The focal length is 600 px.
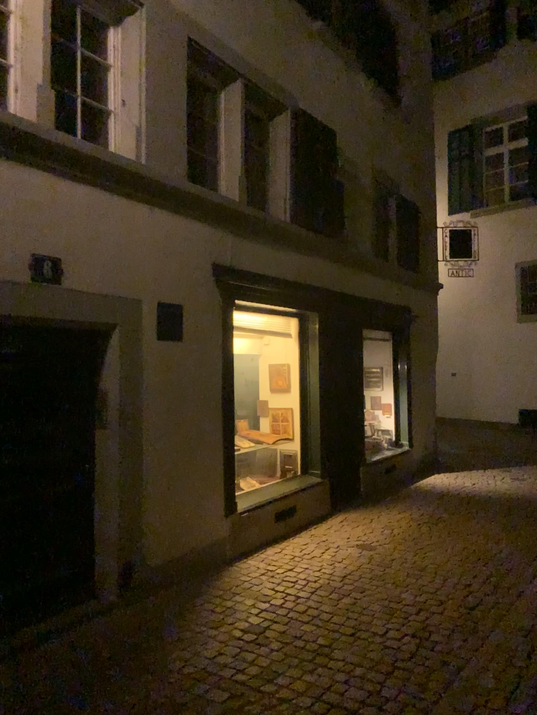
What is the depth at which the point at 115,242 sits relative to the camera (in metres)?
4.03

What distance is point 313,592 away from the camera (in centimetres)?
423

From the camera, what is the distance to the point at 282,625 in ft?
12.2

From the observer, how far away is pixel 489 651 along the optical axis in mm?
3479

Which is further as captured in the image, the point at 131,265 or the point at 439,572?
the point at 439,572

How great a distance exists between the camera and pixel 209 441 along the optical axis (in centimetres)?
483

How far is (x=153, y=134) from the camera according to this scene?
4391 mm

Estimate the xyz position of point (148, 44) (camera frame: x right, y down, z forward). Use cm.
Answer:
(-86, -222, 436)

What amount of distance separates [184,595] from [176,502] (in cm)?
68

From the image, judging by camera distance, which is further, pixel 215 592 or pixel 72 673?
pixel 215 592

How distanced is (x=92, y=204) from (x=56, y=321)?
0.81m

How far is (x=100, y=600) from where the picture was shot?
3.95 m

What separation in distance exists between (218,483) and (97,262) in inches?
79.7

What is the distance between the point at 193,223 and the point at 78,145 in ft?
3.92

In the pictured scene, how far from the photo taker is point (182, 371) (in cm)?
464

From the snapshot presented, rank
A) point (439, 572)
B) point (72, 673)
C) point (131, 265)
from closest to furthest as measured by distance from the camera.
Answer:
1. point (72, 673)
2. point (131, 265)
3. point (439, 572)

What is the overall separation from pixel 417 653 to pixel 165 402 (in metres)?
2.34

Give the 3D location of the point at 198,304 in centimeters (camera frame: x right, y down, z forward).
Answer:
(-55, -36, 479)

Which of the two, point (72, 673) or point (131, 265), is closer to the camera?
point (72, 673)

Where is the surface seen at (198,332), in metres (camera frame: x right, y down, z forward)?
(-0.55, -0.14, 4.79)

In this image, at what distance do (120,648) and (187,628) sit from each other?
0.44m

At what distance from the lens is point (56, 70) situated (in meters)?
3.67

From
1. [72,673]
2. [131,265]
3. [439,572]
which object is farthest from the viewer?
[439,572]
